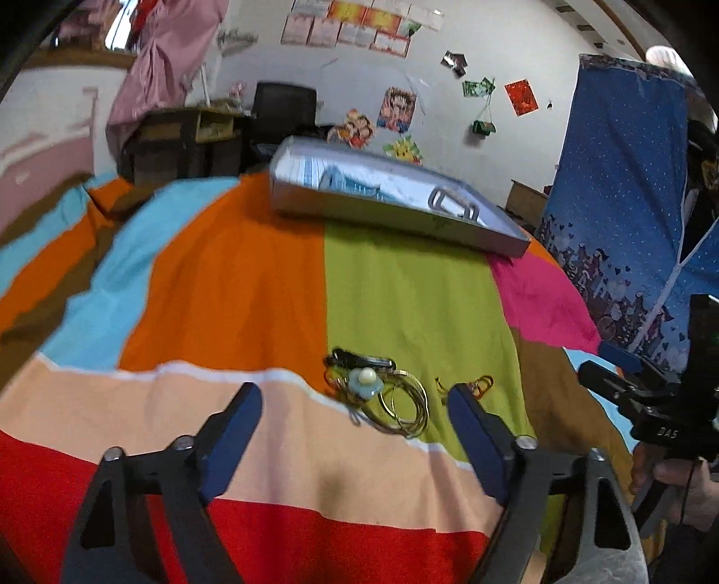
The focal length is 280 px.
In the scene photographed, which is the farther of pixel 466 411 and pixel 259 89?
pixel 259 89

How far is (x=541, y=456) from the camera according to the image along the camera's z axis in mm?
60

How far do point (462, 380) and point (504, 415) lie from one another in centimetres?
5.7

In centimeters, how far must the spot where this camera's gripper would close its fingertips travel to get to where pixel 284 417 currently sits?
5.3

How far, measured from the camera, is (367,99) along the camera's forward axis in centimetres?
162.0

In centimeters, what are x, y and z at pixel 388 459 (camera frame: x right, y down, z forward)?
(2.2, 9.6, 16.4)

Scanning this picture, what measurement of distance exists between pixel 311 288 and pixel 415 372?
0.11 metres

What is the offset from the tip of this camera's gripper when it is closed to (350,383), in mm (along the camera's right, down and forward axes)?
(-3, 13, 54)

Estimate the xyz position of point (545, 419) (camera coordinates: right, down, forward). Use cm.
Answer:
(20.1, 11.2, 22.6)

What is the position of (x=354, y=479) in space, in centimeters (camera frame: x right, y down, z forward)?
(0.0, 9.8, 14.4)

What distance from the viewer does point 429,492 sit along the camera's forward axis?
15.1cm

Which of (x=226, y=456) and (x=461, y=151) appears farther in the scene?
(x=461, y=151)

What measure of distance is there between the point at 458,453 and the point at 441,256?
0.21m

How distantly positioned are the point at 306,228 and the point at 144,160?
109.1 cm

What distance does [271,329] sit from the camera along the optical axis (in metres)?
0.20

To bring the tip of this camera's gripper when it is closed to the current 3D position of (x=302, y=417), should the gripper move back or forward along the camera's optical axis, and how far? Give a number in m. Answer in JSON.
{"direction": "forward", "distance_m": 0.025}

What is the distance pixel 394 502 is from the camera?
0.452 feet

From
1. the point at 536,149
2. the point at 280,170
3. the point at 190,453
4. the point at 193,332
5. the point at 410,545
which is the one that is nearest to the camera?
the point at 190,453

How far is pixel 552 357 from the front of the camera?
0.987 feet

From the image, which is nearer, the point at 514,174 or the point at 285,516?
the point at 285,516

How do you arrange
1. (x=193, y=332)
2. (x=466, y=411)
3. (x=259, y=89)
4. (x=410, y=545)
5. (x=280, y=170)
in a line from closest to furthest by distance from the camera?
(x=466, y=411) → (x=410, y=545) → (x=193, y=332) → (x=280, y=170) → (x=259, y=89)

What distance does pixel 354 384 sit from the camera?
18.3 cm

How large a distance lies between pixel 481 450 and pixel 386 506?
0.09 meters

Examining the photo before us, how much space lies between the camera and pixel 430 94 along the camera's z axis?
1614 millimetres

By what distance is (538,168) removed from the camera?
79.48 inches

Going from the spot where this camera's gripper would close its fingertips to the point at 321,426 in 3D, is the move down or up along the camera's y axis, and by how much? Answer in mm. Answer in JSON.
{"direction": "down", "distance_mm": 36}

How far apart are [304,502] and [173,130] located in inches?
45.54
